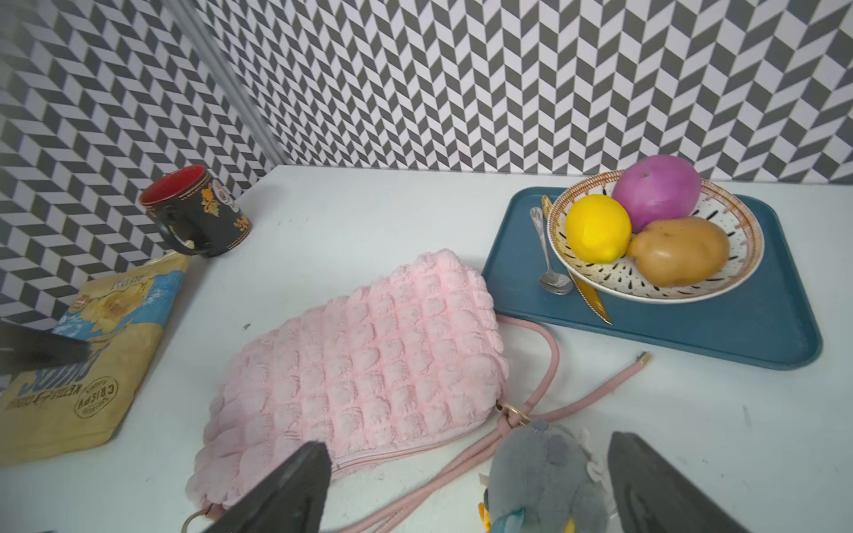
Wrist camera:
(1) Is the pale pink quilted bag or the mug the nearer one?
Solution: pale pink quilted bag
(2) Sanity check: how long is the pale pink quilted bag really (m)? Number only.
Solution: 0.277
(3) The mug located at <191, 206> and the teal tray located at <753, 326>: distance (m)? Number only.
Solution: 0.714
(4) I need the actual distance from the spoon located at <555, 282> to the pale pink quilted bag located at <377, 376>, not the on-screen one. [m] Number only.
Solution: 0.206
(5) camera to the spoon distance pls
[m] Number only.
Solution: 0.325
